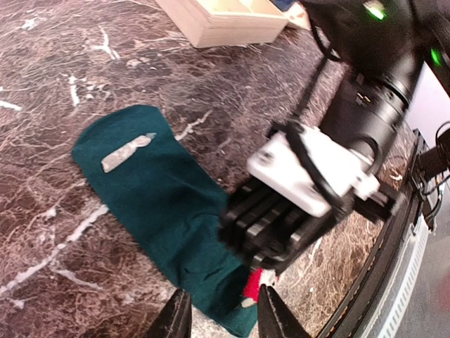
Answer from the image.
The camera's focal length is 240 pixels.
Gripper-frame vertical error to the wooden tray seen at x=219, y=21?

14.4cm up

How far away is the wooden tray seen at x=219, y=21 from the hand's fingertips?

27.7cm

